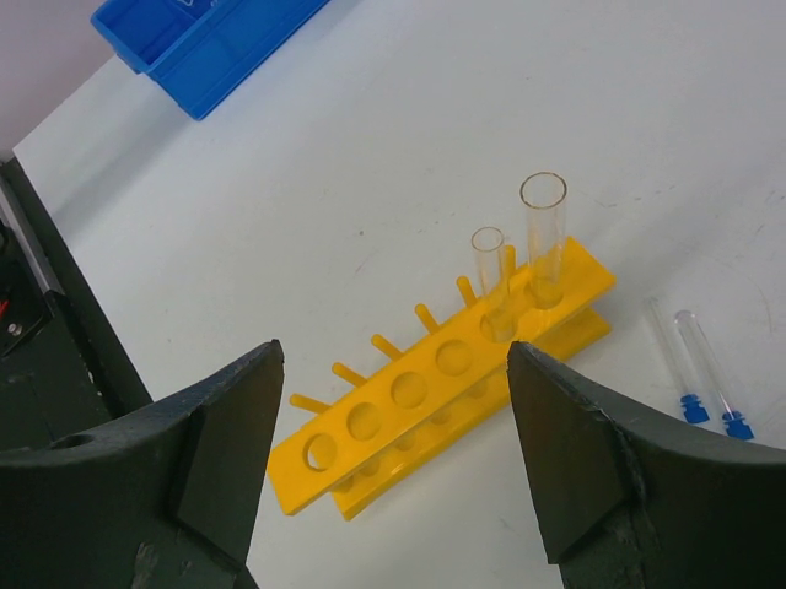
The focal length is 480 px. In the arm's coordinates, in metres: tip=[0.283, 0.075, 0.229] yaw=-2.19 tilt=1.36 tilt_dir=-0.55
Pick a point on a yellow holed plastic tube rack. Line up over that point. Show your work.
Yellow holed plastic tube rack: at (437, 387)
Spot straight below the gripper: (484, 453)
Error right in the picture ≈ -0.013 m
Error up in the picture ≈ 0.025 m
Picture right, in the arm's axes = (cos(yaw), sin(yaw)) = (cos(-2.19), sin(-2.19)) = (-0.580, -0.814)
Picture up, in the arm's axes = (-sin(yaw), cos(yaw)) = (0.814, -0.580)
Move = error right × picture right + error up × picture up = -0.013 × (-0.580, -0.814) + 0.025 × (0.814, -0.580) = (0.028, -0.004) m
Target = tip + move = (0.283, 0.075) + (0.028, -0.004) = (0.311, 0.071) m
Length of the move = √(0.028² + (-0.004)²) = 0.028 m
Lined up before moving (within 0.02 m)? 0.028 ≥ 0.02, so no
